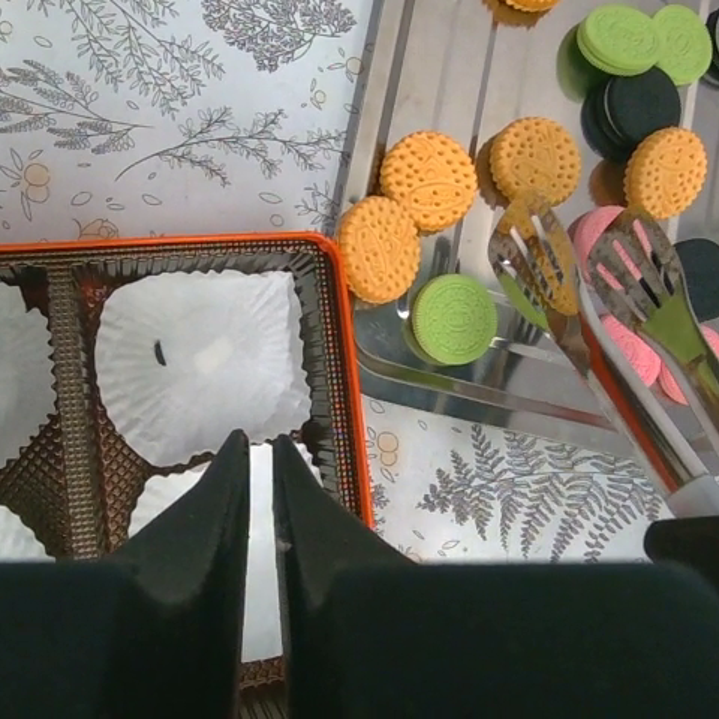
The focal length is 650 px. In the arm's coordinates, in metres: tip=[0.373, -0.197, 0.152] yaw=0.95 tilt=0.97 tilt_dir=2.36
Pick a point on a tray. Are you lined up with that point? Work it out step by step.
Tray: pixel (474, 66)
Going straight down, the gripper lands at: (191, 431)
Error right in the image: about 0.146 m
Error up in the image: about 0.190 m
Image right, in the arm's axes = (cos(yaw), sin(yaw)) = (cos(0.95), sin(0.95)) = (0.582, 0.813)
Image up, in the arm's axes = (-sin(yaw), cos(yaw)) = (-0.813, 0.582)
Move = error right * image right + error up * image up = 0.146 * (0.582, 0.813) + 0.190 * (-0.813, 0.582) = (-0.069, 0.229) m
Goal = tip + move = (0.373, -0.197) + (-0.069, 0.229) = (0.304, 0.032) m
Length of the move = sqrt((-0.069)^2 + 0.229^2) = 0.239 m
Lined up (within 0.02 m)? 0.239 >= 0.02, so no
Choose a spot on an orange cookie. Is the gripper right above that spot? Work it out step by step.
Orange cookie: pixel (426, 168)
Going straight down, the gripper lands at: (191, 431)
Error right in the image: about 0.111 m
Error up in the image: about 0.127 m
Image right, in the arm's axes = (cos(yaw), sin(yaw)) = (cos(0.95), sin(0.95)) = (0.582, 0.813)
Image up, in the arm's axes = (-sin(yaw), cos(yaw)) = (-0.813, 0.582)
Move = error right * image right + error up * image up = 0.111 * (0.582, 0.813) + 0.127 * (-0.813, 0.582) = (-0.039, 0.164) m
Goal = tip + move = (0.373, -0.197) + (-0.039, 0.164) = (0.334, -0.033) m
Length of the move = sqrt((-0.039)^2 + 0.164^2) = 0.169 m
Lined up (within 0.02 m)? 0.169 >= 0.02, so no
